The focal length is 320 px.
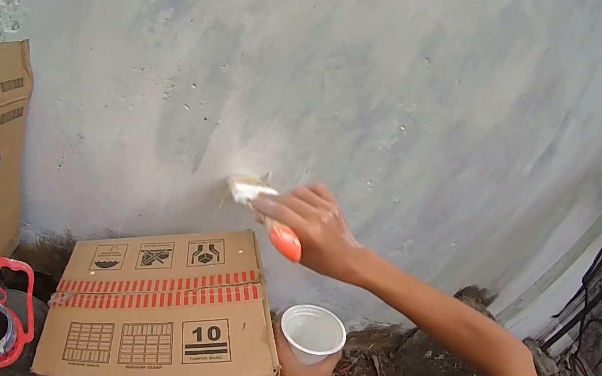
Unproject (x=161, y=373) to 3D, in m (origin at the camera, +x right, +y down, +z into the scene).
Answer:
(-0.135, 0.175, 0.245)

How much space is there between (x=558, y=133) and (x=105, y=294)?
888mm

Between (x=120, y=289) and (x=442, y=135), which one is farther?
(x=442, y=135)

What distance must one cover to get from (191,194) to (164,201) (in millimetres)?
45

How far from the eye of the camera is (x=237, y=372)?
26.0 cm

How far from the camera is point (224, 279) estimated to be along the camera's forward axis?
0.356 metres

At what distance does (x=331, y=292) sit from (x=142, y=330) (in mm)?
470

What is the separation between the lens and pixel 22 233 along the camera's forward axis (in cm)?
42.3

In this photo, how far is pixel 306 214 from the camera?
327 millimetres

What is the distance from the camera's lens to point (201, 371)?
0.255m

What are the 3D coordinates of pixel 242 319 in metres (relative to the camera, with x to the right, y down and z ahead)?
(-0.062, 0.137, 0.310)

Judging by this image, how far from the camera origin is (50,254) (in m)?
0.468

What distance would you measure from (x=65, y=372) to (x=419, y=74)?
22.87 inches

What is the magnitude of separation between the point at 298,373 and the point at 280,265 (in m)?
0.290

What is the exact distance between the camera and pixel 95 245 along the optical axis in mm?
387

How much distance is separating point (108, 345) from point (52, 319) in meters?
0.094

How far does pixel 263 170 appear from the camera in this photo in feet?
1.512

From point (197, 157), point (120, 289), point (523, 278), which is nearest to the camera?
point (120, 289)

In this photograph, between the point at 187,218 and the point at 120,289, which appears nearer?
the point at 120,289

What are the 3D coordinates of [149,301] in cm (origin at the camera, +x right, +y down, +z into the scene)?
(-17.3, 12.6, 31.6)

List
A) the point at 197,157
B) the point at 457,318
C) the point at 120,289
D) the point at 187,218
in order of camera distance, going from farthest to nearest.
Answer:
the point at 187,218, the point at 197,157, the point at 120,289, the point at 457,318

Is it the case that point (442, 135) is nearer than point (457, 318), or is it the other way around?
point (457, 318)

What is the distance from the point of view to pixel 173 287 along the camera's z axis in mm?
340
